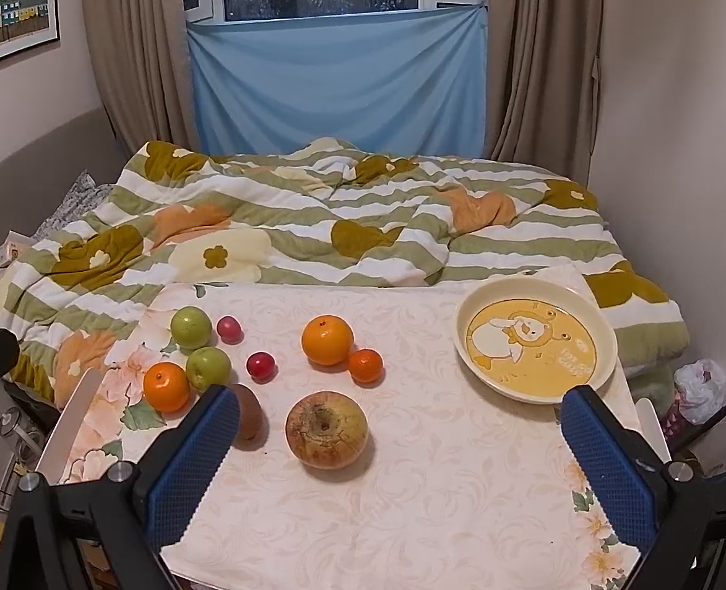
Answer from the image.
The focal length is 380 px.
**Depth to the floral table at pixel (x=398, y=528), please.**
~28.2cm

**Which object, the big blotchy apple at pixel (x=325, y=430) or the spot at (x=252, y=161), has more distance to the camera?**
the spot at (x=252, y=161)

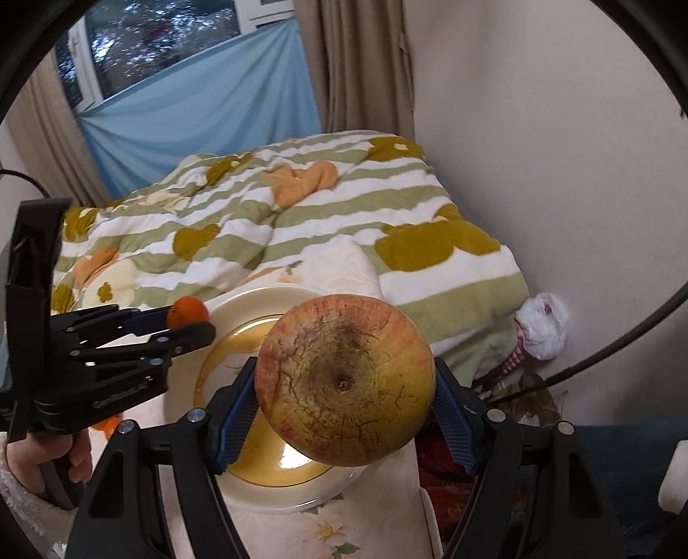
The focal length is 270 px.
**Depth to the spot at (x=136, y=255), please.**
~61.1cm

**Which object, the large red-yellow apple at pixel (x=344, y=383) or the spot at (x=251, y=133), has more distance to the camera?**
the spot at (x=251, y=133)

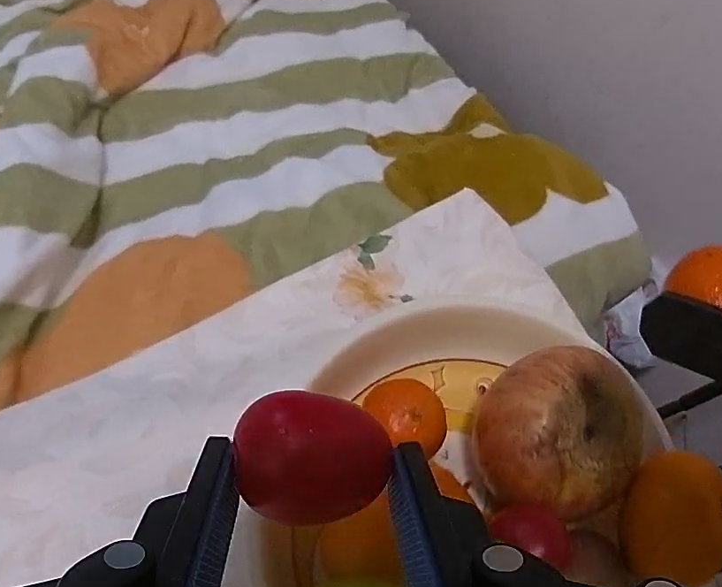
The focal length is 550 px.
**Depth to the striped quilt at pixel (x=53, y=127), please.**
~45.9cm

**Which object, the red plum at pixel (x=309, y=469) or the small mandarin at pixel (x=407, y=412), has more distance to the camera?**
the small mandarin

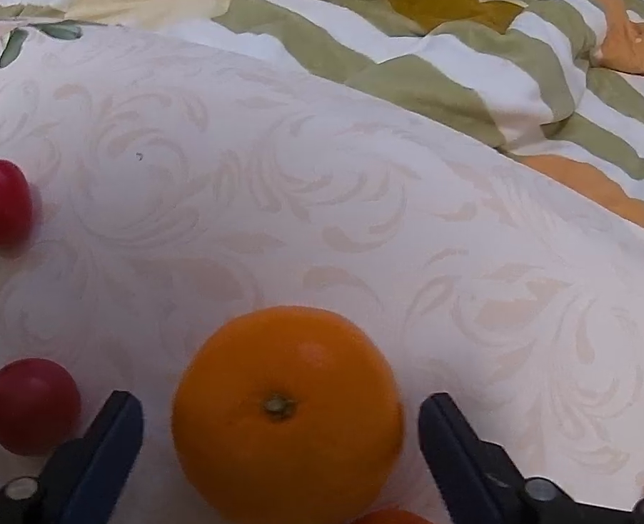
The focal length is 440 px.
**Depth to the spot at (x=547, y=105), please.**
~37.0cm

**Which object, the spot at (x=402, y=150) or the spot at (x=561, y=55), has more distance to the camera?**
the spot at (x=561, y=55)

